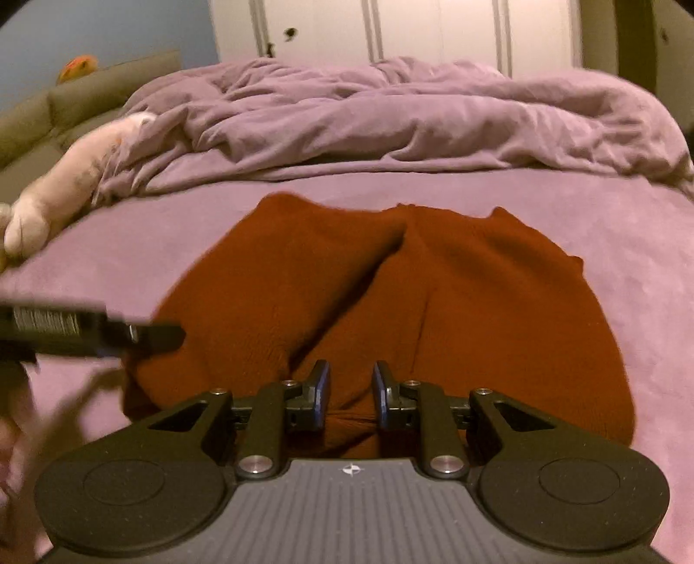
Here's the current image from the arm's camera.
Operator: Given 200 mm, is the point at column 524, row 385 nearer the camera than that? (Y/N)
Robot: Y.
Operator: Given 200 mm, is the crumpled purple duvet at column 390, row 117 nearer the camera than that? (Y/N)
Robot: N.
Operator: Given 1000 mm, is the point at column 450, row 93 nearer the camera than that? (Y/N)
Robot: Y.
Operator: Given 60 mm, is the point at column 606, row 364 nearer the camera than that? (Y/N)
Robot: N.
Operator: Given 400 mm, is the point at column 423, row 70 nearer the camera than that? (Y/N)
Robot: N.
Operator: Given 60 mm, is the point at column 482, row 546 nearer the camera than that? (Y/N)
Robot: Y.
